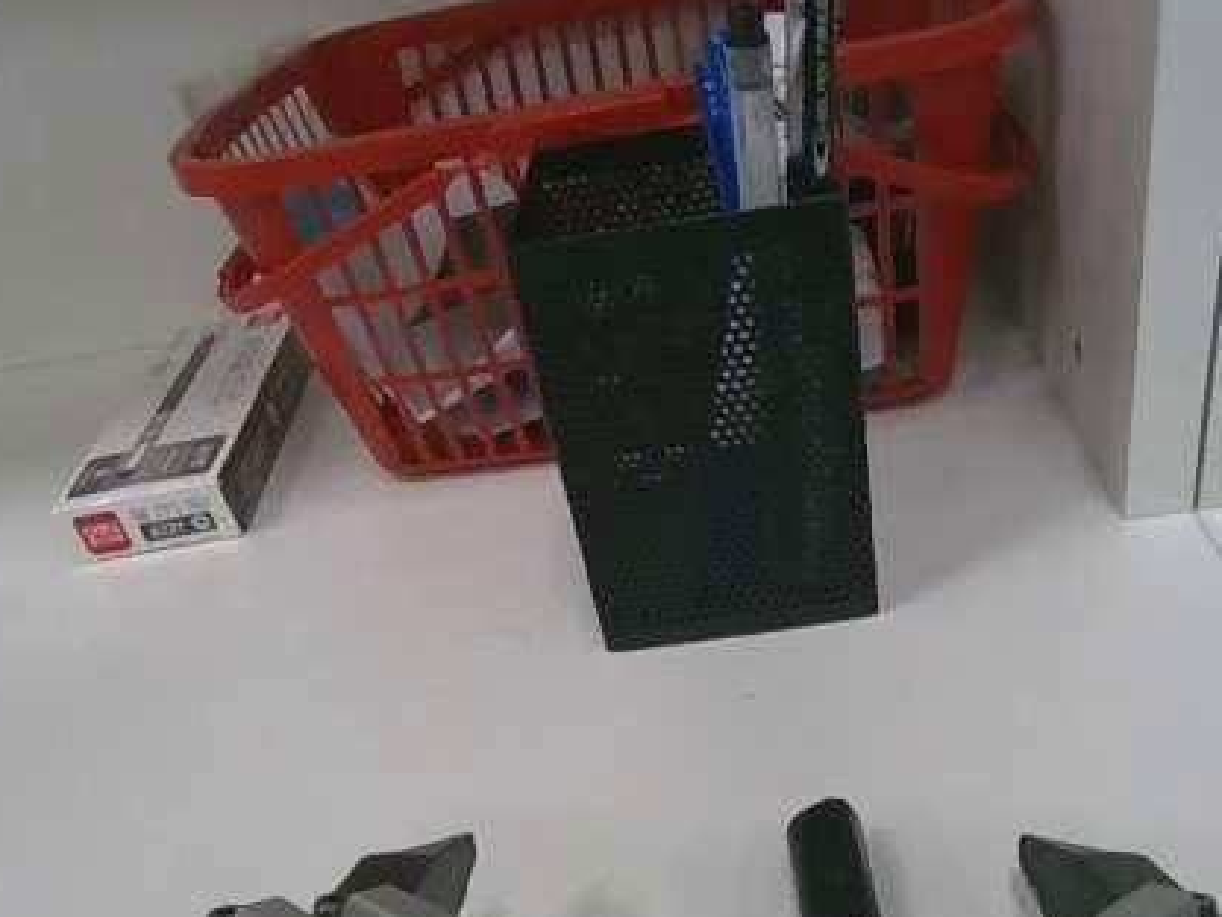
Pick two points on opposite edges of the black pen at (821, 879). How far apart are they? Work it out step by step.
Real size ≈ 1.5 cm
Edges: (793, 884), (872, 871)
Apparent size = √((872 − 793)² + (884 − 871)²) = 80 px
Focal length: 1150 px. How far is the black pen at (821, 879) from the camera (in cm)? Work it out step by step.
Distance = focal length × real size ÷ apparent size = 1150 × 1.5 ÷ 80 = 21.6 cm
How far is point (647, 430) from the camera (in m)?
0.26
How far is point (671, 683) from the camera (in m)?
0.29
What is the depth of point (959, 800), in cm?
24.5
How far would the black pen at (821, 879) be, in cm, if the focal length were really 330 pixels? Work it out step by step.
Distance = focal length × real size ÷ apparent size = 330 × 1.5 ÷ 80 = 6.2 cm
